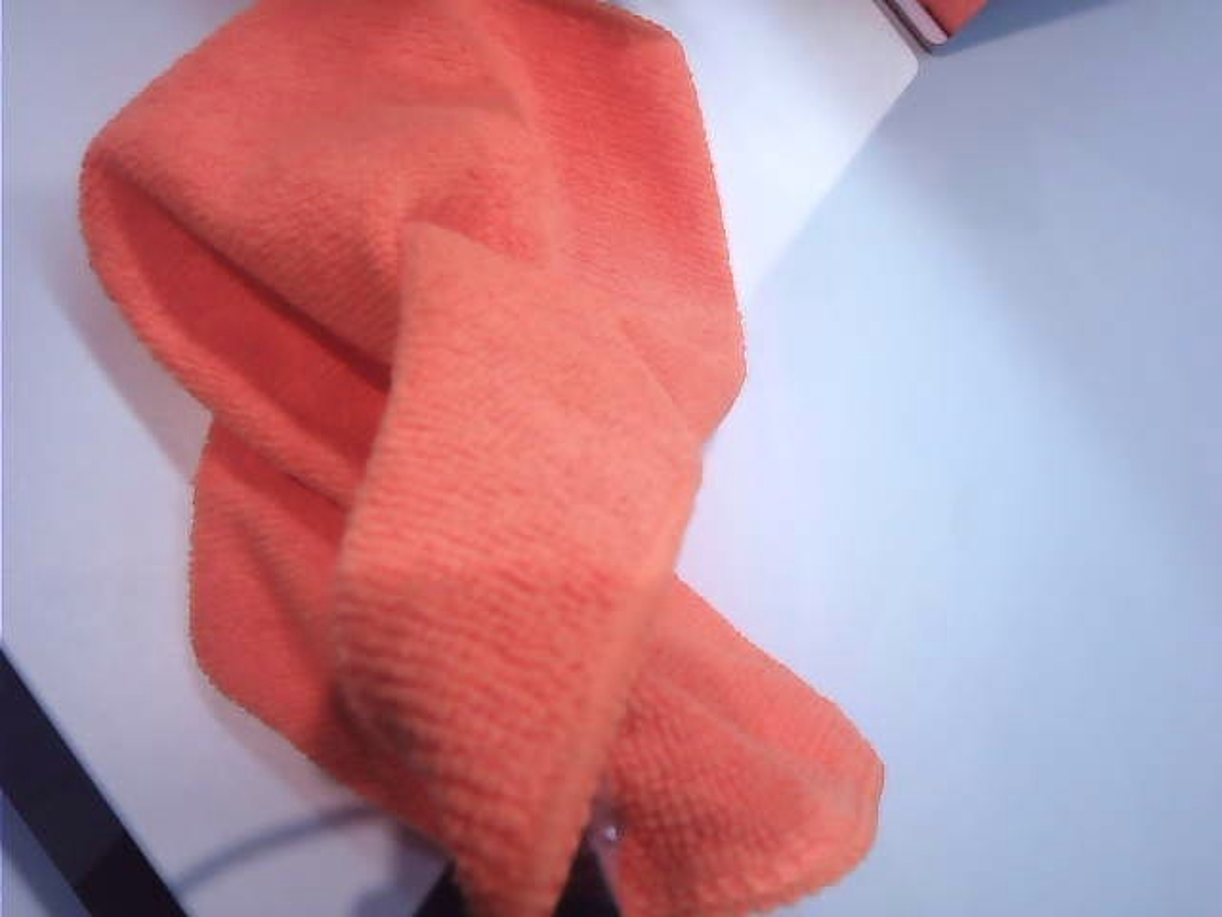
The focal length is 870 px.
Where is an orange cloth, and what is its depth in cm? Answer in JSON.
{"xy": [409, 230], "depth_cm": 15.8}
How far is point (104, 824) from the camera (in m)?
0.192
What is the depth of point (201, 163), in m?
0.170
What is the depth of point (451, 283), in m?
0.144
